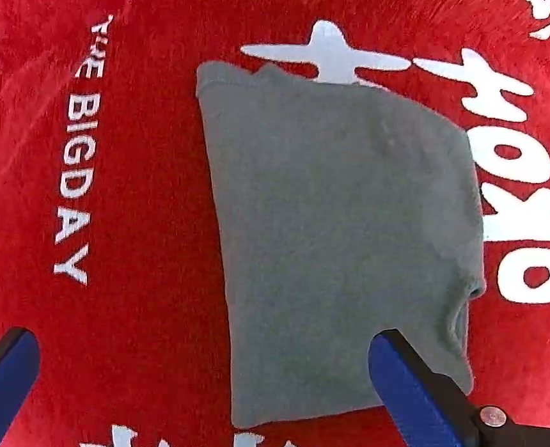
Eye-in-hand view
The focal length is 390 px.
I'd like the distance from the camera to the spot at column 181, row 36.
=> 37.7 cm
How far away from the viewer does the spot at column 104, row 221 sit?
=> 32.0 cm
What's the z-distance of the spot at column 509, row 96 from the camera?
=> 41.4 cm
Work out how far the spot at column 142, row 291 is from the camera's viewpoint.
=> 31.0 cm
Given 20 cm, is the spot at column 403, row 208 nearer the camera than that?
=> No
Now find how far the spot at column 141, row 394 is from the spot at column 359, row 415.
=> 19.0 cm
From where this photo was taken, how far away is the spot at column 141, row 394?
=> 29.5 cm
